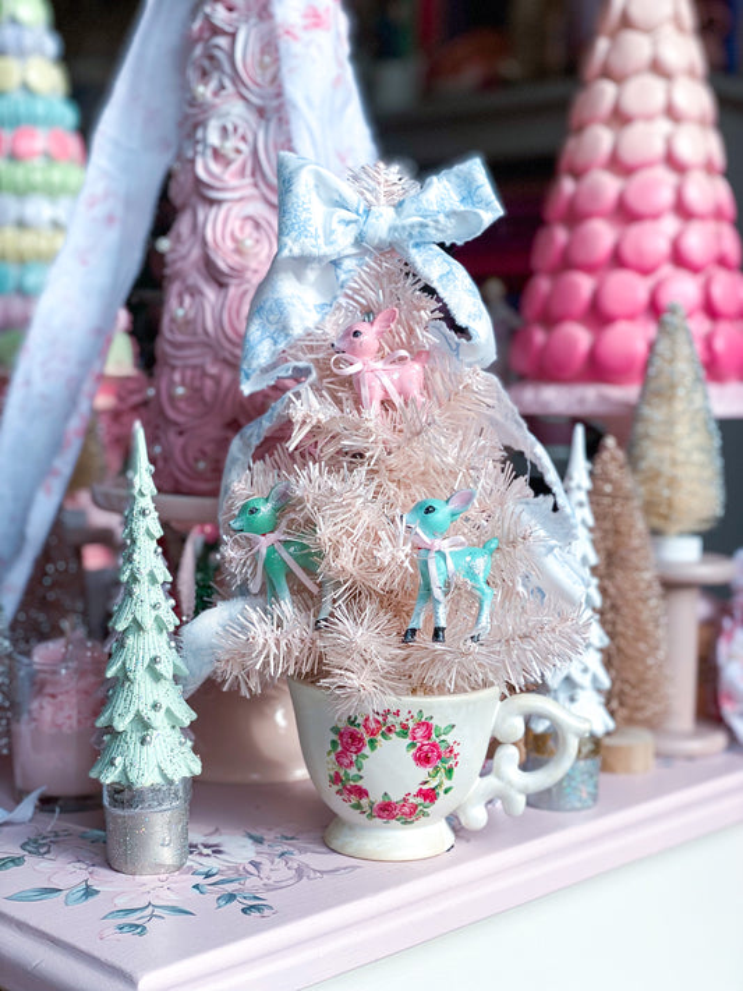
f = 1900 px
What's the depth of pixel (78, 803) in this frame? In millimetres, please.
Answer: 963 millimetres
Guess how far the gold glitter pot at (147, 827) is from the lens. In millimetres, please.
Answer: 863 millimetres
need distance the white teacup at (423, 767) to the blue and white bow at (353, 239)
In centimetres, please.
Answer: 24.8 centimetres
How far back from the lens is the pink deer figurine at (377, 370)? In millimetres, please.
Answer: 888 millimetres
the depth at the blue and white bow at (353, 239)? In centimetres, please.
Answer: 89.5 centimetres
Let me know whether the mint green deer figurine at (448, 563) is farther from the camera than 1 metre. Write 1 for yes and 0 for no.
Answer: 0
